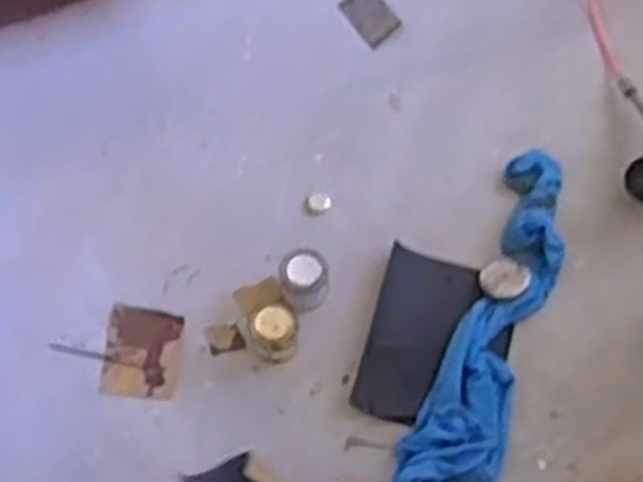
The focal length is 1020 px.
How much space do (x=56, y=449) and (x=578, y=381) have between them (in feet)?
2.79

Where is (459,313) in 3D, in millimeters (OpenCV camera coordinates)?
(222, 118, 1638)

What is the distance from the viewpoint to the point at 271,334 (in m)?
1.56

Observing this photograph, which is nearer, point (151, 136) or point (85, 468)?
point (85, 468)

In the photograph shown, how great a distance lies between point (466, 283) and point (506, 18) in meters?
0.58

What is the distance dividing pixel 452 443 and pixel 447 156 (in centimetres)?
53.2

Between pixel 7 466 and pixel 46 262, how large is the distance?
0.33 metres

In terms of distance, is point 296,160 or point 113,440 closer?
point 113,440

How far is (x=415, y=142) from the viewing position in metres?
1.82

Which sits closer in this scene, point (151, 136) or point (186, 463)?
point (186, 463)

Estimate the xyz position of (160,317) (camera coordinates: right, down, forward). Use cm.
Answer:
(-26.2, 12.5, 165.2)

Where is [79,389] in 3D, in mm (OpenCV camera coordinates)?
(-386, 237, 1615)

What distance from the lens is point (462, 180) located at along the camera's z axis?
70.13 inches

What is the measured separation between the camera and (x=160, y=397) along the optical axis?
1.62 metres

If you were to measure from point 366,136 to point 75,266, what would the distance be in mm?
555

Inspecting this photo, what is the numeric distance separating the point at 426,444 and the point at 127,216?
0.61 m

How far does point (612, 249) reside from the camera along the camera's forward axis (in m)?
1.74

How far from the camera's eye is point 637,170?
5.578ft

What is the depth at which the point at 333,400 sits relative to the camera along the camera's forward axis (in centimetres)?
161.9

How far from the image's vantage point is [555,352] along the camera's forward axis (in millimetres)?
1678

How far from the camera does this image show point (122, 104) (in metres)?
1.78
